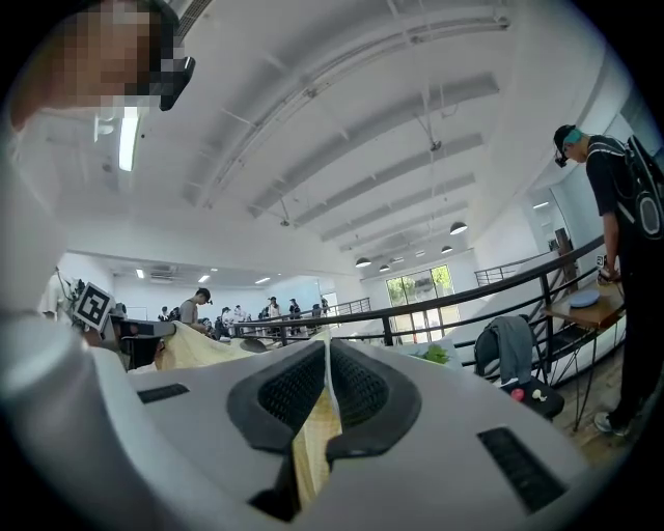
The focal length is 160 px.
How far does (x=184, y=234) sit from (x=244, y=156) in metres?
1.873

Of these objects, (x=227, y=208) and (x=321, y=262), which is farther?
(x=321, y=262)

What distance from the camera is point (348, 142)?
7.611 feet

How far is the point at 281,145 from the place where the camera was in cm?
222.3

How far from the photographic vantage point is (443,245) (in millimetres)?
5915

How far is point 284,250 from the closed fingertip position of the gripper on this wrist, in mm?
4606

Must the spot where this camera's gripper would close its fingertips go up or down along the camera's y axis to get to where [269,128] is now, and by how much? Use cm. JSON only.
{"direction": "up", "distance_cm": 188.3}

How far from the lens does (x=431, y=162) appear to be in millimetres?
2814

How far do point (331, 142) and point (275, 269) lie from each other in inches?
126.07

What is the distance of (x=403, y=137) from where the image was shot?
7.816 feet

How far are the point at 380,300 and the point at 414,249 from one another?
2.761m

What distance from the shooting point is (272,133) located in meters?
1.736

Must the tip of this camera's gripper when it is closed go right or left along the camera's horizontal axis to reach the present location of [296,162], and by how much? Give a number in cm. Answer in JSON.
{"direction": "left", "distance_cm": 60.0}

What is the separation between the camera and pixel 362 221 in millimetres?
5347

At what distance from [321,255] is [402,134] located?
176.39 inches

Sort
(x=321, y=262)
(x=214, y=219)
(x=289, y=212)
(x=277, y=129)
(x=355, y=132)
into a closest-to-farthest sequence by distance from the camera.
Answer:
(x=277, y=129) < (x=355, y=132) < (x=214, y=219) < (x=289, y=212) < (x=321, y=262)

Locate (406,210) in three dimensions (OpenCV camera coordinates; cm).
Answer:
(264.0, -185.9, 487.5)

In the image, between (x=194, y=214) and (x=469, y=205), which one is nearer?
(x=194, y=214)

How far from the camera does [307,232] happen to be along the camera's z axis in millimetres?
5545

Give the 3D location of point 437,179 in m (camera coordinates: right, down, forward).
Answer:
(3.055, -2.381, 3.593)

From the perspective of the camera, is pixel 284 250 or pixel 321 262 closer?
pixel 284 250

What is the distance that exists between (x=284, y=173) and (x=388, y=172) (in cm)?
239.8

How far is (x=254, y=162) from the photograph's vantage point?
7.856 feet

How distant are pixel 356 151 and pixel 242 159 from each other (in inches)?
82.83

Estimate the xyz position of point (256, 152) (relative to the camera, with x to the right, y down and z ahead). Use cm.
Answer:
(-121.4, -190.2, 221.7)

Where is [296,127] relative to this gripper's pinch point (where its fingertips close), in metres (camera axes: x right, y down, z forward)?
(-0.486, -2.174, 1.840)

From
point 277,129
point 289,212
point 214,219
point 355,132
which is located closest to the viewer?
point 277,129
